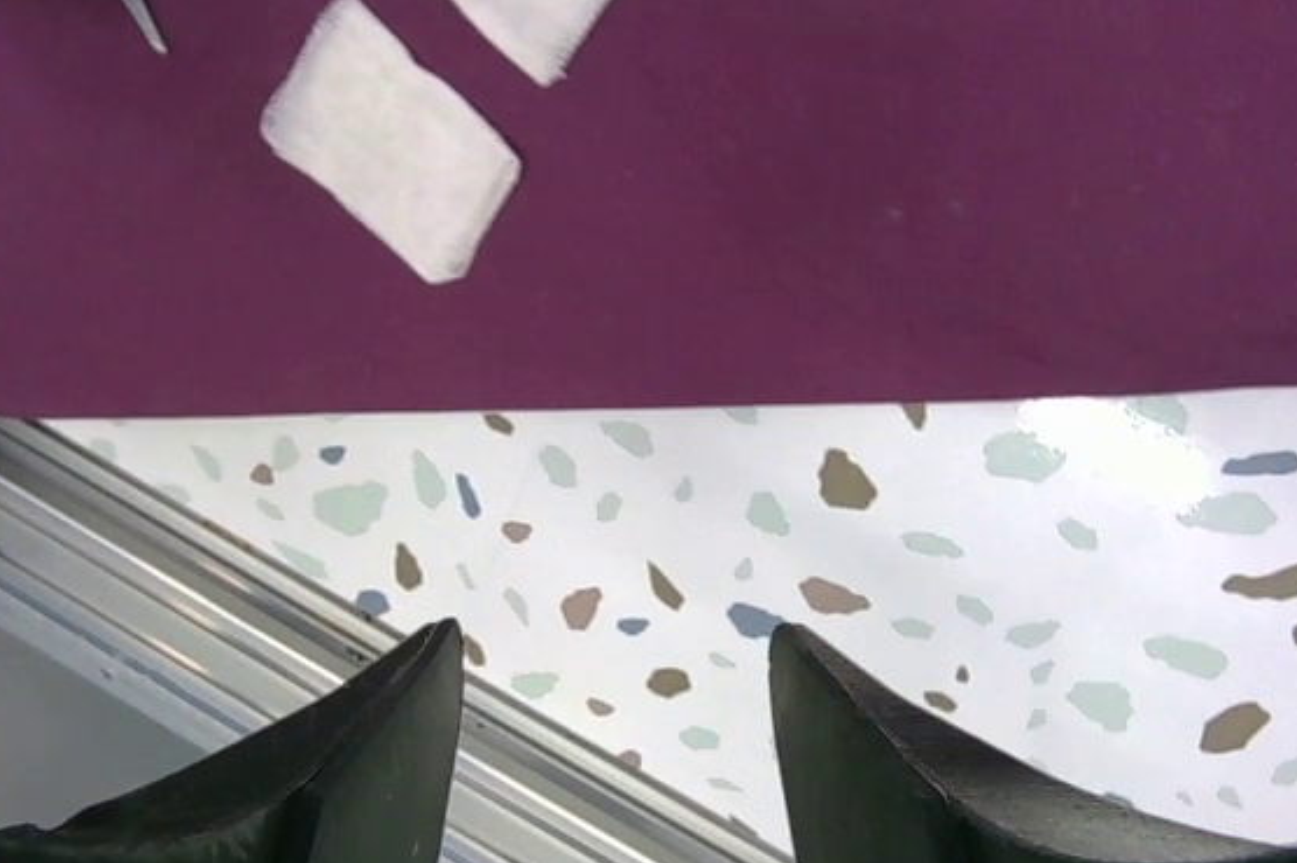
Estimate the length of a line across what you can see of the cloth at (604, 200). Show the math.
Physical size ~ 10.0 cm
Edge pixels: (604, 15), (604, 404)
Apparent size = 404 - 15 = 389 px
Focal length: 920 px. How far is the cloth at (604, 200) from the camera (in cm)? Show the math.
Distance = focal length * physical size / apparent size = 920 * 10.0 / 389 = 23.7 cm
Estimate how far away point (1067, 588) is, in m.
0.252
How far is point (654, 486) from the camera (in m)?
0.280
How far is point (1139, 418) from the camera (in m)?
0.225
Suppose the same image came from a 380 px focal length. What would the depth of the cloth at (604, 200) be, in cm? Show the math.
Distance = focal length * physical size / apparent size = 380 * 10.0 / 389 = 9.8 cm
